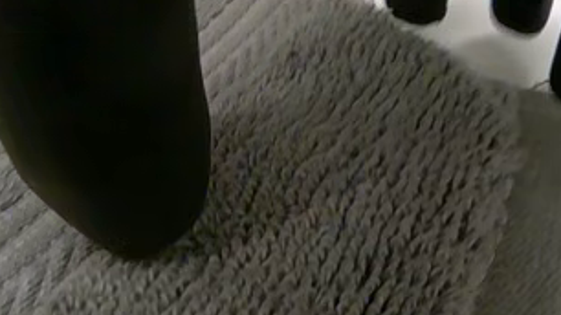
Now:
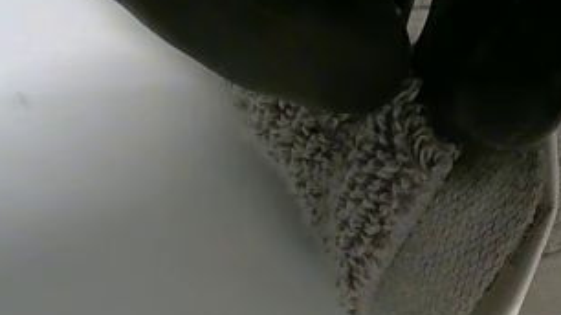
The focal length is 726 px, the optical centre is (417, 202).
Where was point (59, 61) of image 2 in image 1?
out of view
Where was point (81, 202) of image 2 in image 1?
out of view
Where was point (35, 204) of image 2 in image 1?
out of view
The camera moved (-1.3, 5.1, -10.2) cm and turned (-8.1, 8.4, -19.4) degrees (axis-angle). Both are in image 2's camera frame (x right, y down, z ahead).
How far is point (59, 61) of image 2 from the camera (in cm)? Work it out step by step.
Same point in image 1: out of view, so can't triangulate
Estimated depth ~ 16.0 cm
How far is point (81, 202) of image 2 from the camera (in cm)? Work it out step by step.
Same point in image 1: out of view, so can't triangulate
Estimated depth ~ 14.9 cm
